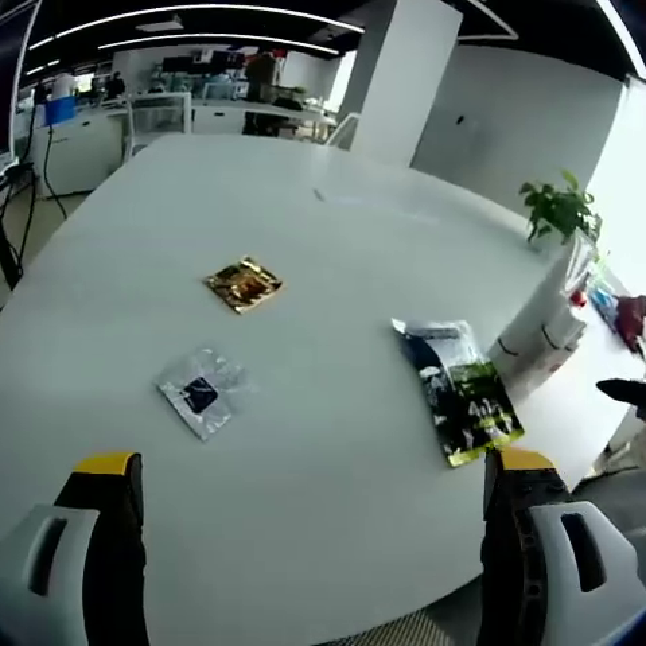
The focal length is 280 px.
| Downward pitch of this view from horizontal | 44° |
